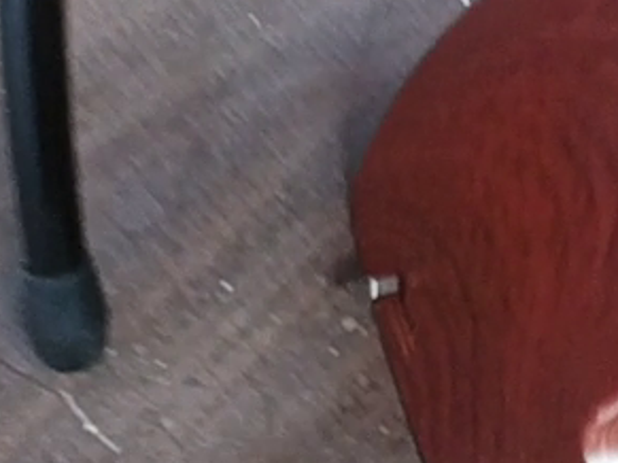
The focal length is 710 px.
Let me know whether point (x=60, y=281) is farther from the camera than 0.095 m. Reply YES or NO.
YES
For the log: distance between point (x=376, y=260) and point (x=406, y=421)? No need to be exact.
0.04 m
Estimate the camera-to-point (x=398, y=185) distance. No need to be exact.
0.16 m
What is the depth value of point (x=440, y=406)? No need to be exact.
0.15 m
